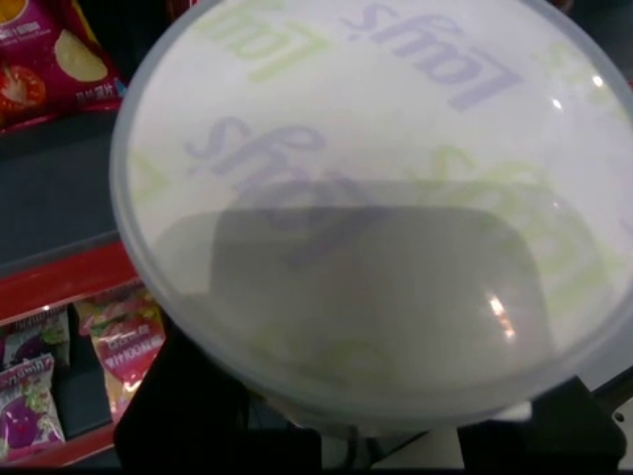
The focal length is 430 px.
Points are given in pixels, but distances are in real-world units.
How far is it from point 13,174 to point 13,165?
0.014m

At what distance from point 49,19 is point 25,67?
0.051m

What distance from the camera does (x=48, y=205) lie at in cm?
37.8

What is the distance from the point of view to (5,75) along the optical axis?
401 mm

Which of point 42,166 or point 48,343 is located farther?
point 48,343

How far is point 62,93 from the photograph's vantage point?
426mm

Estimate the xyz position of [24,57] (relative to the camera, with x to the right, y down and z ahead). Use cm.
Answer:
(-27.3, -16.8, 39.6)

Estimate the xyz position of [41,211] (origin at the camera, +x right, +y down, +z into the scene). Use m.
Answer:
(-0.241, -0.023, 0.372)

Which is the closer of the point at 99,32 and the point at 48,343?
the point at 99,32

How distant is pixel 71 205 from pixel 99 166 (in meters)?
0.051

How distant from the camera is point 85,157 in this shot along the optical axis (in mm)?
417

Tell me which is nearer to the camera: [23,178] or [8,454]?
[23,178]

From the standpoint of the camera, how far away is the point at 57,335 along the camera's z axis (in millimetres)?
711

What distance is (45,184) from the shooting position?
1.298ft

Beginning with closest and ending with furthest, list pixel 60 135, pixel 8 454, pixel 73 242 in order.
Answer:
1. pixel 73 242
2. pixel 60 135
3. pixel 8 454

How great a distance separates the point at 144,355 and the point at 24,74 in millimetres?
440

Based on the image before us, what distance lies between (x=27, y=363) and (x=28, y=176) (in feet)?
1.341

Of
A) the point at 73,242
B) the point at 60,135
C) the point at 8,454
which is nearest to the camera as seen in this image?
the point at 73,242

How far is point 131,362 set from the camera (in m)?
0.675

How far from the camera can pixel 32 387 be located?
2.114 ft

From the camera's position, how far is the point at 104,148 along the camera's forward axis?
0.425m

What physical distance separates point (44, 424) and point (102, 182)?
1.490 feet

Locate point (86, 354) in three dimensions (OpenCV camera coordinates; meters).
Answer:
(-0.380, 0.193, 0.700)
